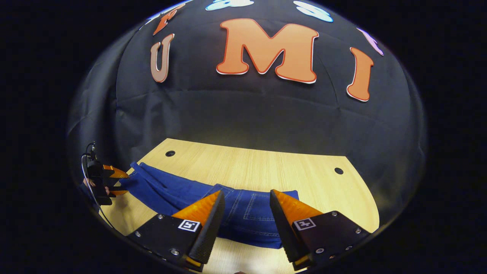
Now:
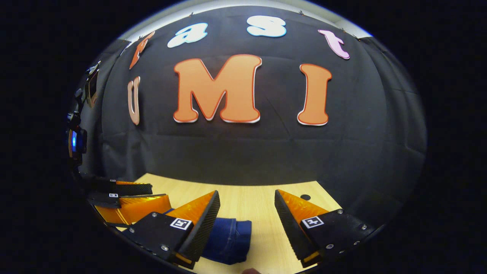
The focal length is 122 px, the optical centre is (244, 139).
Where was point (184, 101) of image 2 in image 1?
[232, 53]
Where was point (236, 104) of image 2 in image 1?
[294, 64]
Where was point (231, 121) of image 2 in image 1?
[286, 78]
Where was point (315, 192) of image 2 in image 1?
[346, 166]
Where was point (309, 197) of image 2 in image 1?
[341, 170]
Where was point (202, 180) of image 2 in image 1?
[236, 144]
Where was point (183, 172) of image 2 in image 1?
[216, 133]
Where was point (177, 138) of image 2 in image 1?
[216, 94]
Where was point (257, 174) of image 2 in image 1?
[298, 140]
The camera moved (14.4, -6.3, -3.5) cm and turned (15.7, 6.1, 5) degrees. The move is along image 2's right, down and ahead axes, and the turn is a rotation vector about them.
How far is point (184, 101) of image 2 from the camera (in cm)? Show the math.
Match in image 1: (232, 53)
Lens distortion: too large to triangulate
Depth by eye ≈ 44.8 cm
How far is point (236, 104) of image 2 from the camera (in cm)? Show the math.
Match in image 1: (294, 64)
Lens distortion: too large to triangulate
Depth by eye ≈ 44.9 cm
